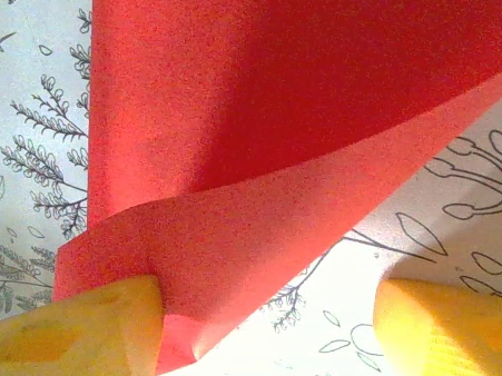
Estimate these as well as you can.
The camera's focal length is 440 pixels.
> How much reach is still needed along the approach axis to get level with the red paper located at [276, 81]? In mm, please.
5
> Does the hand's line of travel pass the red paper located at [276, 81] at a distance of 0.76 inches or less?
No.
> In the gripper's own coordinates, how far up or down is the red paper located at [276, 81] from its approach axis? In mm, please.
up: 46
